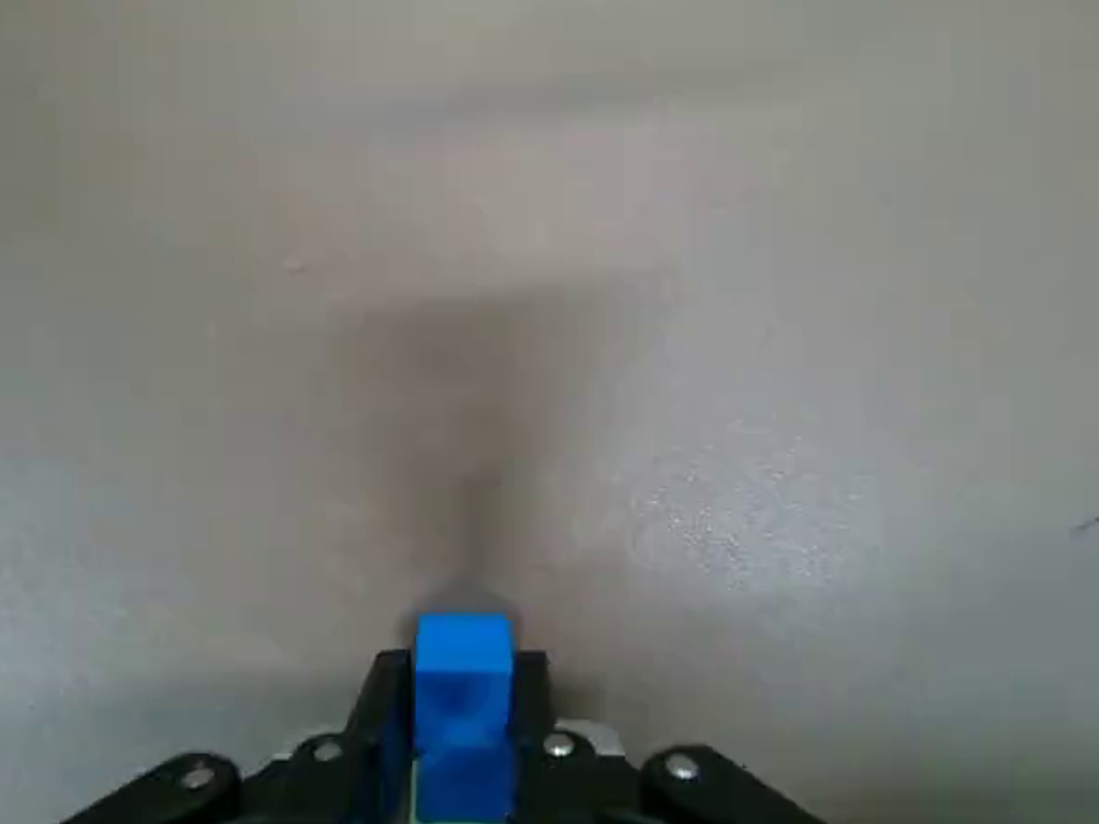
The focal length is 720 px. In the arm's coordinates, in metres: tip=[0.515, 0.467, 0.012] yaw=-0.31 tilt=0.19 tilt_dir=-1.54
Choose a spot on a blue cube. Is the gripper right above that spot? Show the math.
Blue cube: at (463, 702)
Where the gripper would land: (468, 681)
Gap right in the image ≈ 0.000 m
Gap up in the image ≈ 0.010 m, after correcting for the viewing angle (in raw pixels, the point is below the landing spot)
Image right, in the arm's axes = (cos(yaw), sin(yaw)) = (cos(-0.31), sin(-0.31)) = (0.952, -0.305)
Image up, in the arm's axes = (-sin(yaw), cos(yaw)) = (0.305, 0.952)
Move = gap right · image right + gap up · image up = 0.000 · (0.952, -0.305) + 0.010 · (0.305, 0.952) = (0.003, 0.010) m
New position = tip + move = (0.515, 0.467) + (0.003, 0.010) = (0.518, 0.477) m
Length of the move = √(0.003² + 0.010²) = 0.010 m
Lined up (within 0.02 m)? 0.010 < 0.02, so yes
